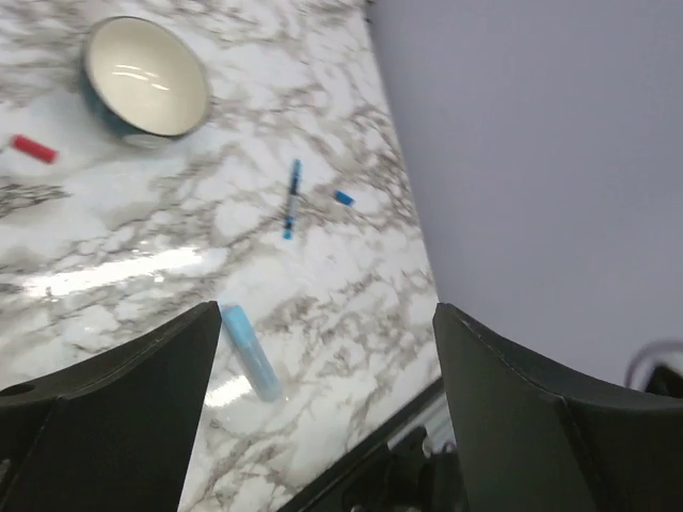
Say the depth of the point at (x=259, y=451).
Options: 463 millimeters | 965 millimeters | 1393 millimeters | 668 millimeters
463 millimeters
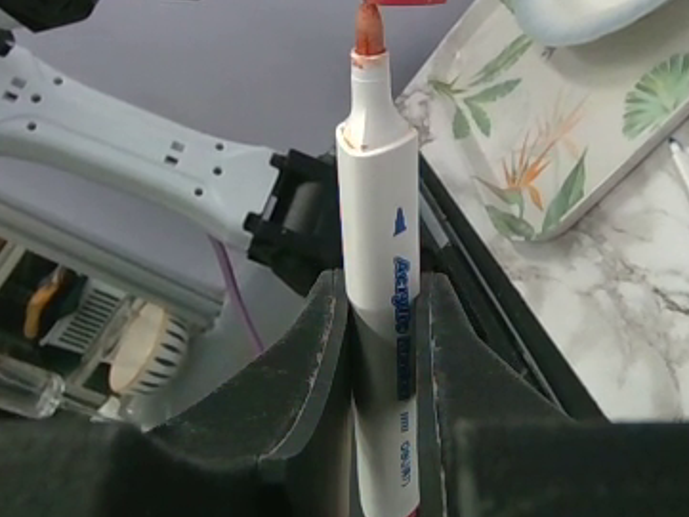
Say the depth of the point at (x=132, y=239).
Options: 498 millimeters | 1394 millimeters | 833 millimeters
833 millimeters
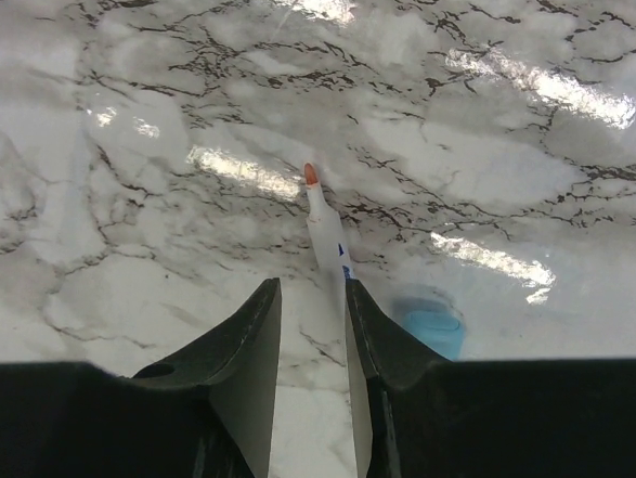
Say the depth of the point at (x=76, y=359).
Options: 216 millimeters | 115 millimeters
216 millimeters
